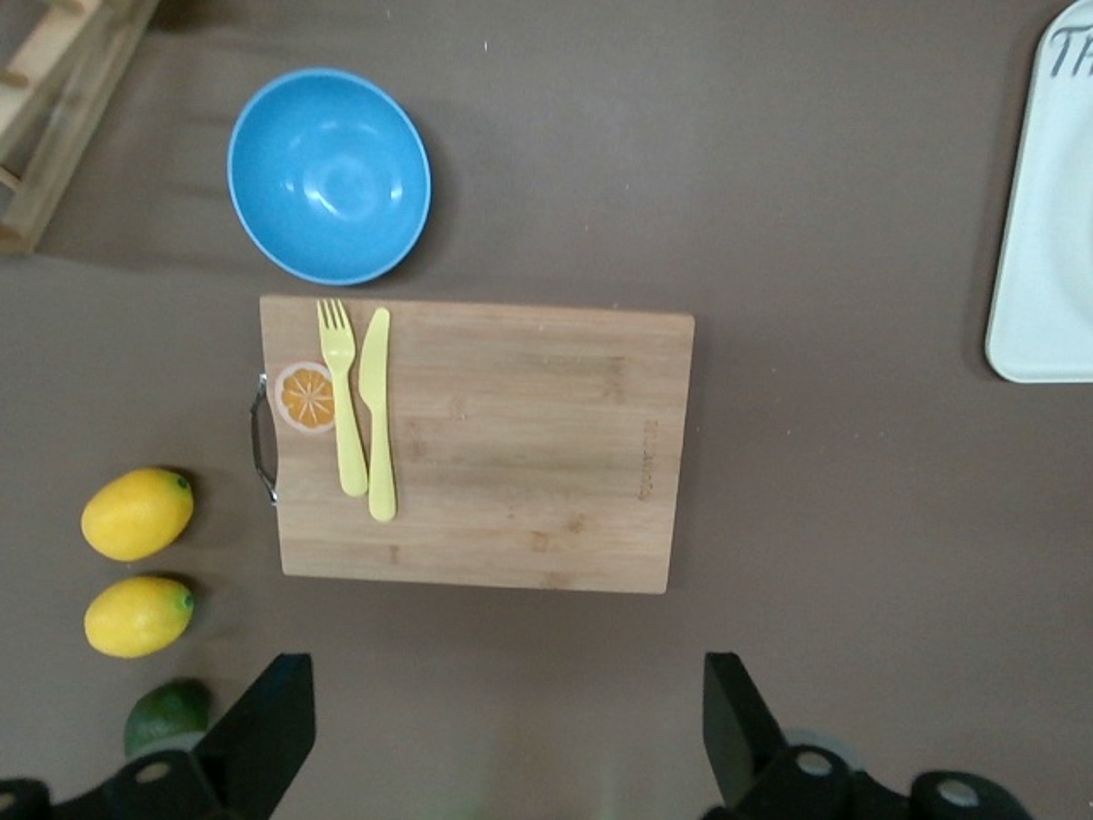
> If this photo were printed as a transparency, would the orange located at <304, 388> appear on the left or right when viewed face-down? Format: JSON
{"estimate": "right"}
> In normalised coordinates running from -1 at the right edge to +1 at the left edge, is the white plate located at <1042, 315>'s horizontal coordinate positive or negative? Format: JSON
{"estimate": "negative"}
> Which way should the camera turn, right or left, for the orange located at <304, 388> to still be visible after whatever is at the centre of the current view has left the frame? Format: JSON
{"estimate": "left"}
